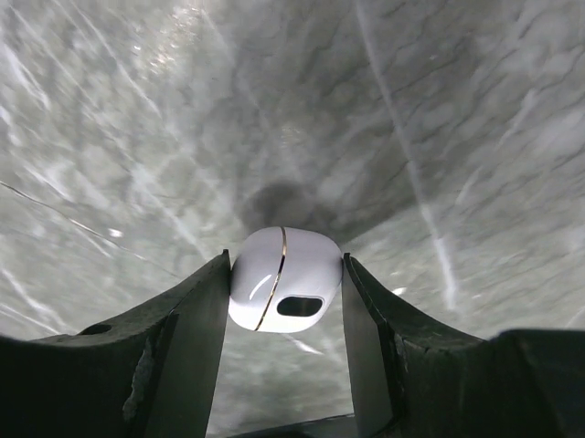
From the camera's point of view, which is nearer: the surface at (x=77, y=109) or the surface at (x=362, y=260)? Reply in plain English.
The surface at (x=77, y=109).
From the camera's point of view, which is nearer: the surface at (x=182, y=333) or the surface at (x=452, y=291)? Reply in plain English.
The surface at (x=182, y=333).
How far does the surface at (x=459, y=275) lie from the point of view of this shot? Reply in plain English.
It's 16.7 centimeters away.
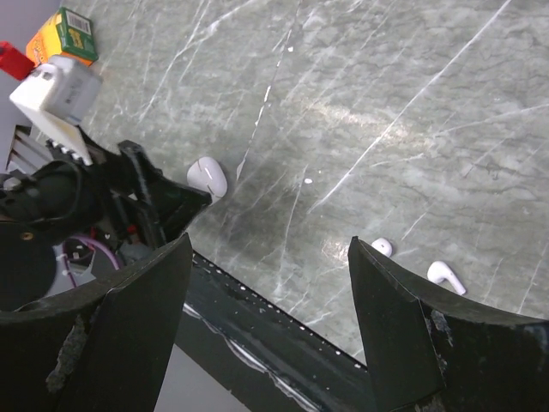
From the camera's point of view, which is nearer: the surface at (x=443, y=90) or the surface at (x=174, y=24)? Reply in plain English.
The surface at (x=443, y=90).
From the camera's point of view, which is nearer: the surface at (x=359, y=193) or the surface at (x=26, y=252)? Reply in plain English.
The surface at (x=26, y=252).
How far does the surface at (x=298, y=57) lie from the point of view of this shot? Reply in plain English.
It's 35.1 centimeters away.
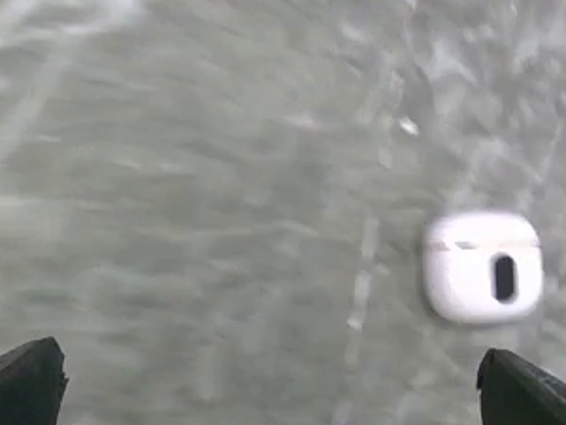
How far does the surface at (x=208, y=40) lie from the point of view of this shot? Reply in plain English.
It's 27.6 centimeters away.
